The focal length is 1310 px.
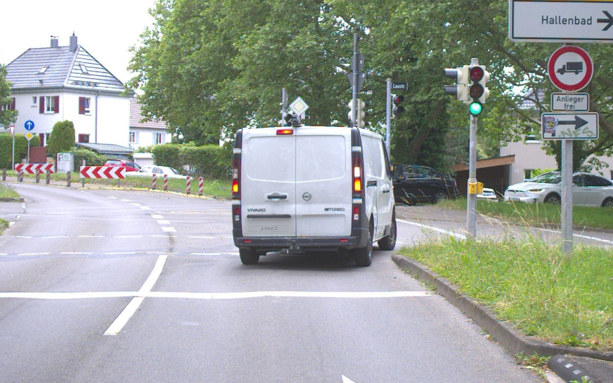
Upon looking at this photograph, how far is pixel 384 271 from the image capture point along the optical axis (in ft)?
58.3

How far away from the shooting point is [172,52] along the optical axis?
63203 millimetres

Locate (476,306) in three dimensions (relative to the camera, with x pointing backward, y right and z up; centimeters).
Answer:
(-1272, 165, -112)

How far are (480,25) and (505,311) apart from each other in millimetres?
27591

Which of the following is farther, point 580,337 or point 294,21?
point 294,21

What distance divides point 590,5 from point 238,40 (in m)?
42.9

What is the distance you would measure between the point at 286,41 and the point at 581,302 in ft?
131

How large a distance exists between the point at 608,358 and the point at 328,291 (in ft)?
20.2

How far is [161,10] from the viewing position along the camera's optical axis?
70.7 m

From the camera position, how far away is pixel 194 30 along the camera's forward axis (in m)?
62.2

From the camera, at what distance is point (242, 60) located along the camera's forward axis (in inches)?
2027

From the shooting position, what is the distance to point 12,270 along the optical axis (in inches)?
717

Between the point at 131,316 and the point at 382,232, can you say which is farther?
the point at 382,232

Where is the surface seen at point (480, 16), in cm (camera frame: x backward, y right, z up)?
(-3544, 474, 474)

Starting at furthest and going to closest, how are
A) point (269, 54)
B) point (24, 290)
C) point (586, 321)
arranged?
point (269, 54) → point (24, 290) → point (586, 321)

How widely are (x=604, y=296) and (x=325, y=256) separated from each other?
581 centimetres

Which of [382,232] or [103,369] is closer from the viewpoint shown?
[103,369]

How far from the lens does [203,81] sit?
193 feet

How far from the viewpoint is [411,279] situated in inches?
659

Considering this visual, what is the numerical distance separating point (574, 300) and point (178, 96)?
52005 millimetres

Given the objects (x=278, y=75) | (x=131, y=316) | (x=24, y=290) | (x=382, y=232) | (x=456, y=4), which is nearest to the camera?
(x=131, y=316)

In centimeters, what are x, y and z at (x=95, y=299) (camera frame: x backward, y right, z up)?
(-1424, -230, -117)

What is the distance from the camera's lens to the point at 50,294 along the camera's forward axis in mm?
14879
